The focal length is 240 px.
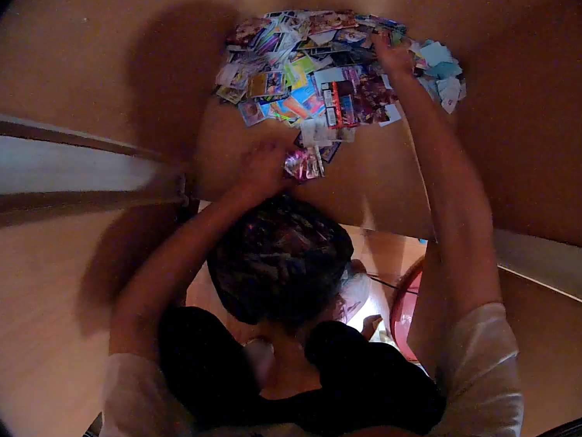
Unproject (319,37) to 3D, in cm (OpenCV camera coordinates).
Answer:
(5.3, -38.5, 40.0)

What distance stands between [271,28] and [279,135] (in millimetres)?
270

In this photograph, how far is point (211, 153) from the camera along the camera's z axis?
44.2cm

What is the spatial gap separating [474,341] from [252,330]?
606 millimetres

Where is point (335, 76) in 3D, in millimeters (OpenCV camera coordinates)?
(90, -301, 435)

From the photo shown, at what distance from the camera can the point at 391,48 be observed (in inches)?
13.57

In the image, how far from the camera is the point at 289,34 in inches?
16.21

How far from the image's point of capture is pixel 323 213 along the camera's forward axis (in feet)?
1.601

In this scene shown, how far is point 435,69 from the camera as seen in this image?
0.417 metres

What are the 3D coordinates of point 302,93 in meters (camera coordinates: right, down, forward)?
(0.020, -0.260, 0.450)

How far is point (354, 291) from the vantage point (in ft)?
1.874

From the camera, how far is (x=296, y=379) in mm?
480

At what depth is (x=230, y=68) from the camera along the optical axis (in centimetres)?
44.9

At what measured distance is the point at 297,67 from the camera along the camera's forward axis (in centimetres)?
43.5
